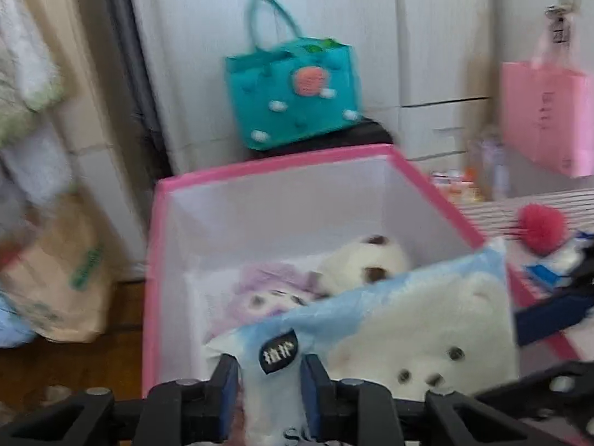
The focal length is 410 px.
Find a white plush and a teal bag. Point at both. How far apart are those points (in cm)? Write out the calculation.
White plush: pixel (368, 260), depth ≈ 29.3 cm
Teal bag: pixel (295, 91), depth ≈ 86.2 cm
Difference across the image ≈ 39.1 cm
Depth difference = 86.2 − 29.3 = 56.9 cm
Distance = √(difference across the image² + depth difference²) = √(39.1² + 56.9²) = 69.0 cm
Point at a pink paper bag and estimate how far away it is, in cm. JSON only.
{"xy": [548, 103], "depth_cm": 81.0}
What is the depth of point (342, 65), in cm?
85.2
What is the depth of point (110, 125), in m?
1.112
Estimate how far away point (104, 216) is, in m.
1.263
